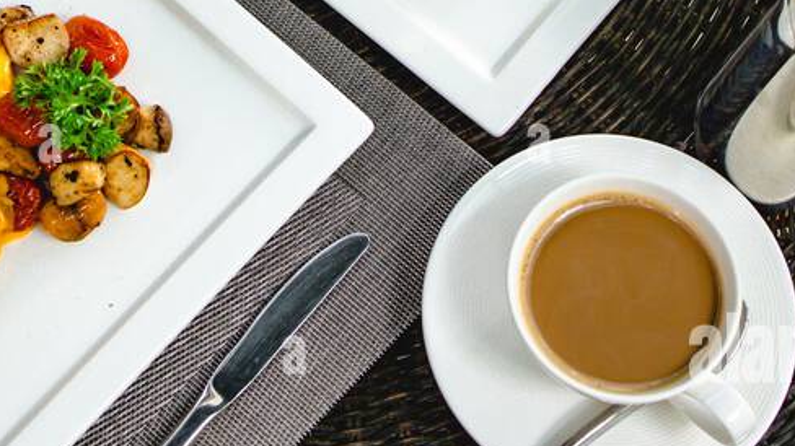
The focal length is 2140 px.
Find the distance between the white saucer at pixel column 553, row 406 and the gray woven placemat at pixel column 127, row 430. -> It's about 0.198 m.
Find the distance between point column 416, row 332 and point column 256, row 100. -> It's about 0.137 m.
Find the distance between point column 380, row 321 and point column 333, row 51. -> It's about 0.138 m.
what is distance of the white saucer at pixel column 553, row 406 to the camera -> 0.990 m.
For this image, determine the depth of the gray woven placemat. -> Close to 0.995 m.
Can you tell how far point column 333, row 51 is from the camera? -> Maybe 1.062 m.
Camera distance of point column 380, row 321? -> Around 1.012 m.
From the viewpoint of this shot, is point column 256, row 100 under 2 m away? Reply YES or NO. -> YES
